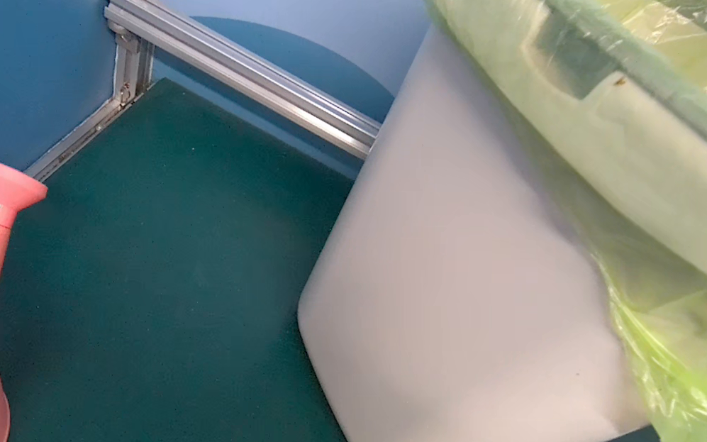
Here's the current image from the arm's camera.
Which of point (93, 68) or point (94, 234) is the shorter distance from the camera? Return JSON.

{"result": "point (94, 234)"}

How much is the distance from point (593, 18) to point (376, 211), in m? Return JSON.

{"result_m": 0.142}

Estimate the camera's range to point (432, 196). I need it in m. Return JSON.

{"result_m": 0.260}

